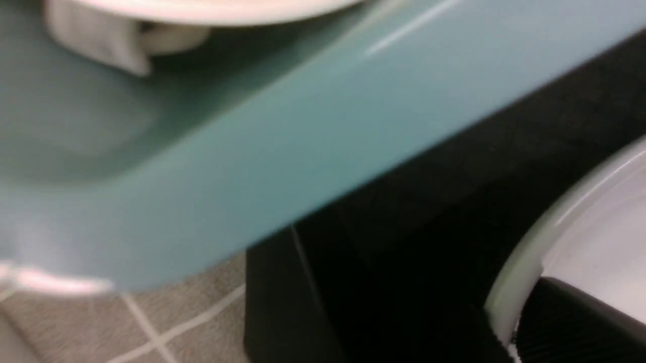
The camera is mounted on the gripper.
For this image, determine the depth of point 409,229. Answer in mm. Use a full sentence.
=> Judging by eye, point 409,229 is 140 mm from the camera.
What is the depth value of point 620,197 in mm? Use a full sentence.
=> Along the camera's viewing axis, point 620,197 is 122 mm out.
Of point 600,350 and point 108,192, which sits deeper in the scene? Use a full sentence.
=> When point 600,350 and point 108,192 are compared by camera distance, the farther is point 600,350.
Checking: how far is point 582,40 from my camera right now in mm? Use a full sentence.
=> Measured from the camera, point 582,40 is 43 mm away.
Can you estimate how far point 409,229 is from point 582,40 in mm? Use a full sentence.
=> A straight line from point 582,40 to point 409,229 would be 101 mm long.
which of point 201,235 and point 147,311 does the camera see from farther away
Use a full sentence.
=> Comparing how far point 201,235 and point 147,311 are from the camera, the farther is point 147,311.
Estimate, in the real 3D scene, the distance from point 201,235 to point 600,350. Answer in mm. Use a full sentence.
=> The Euclidean distance from point 201,235 to point 600,350 measures 76 mm.
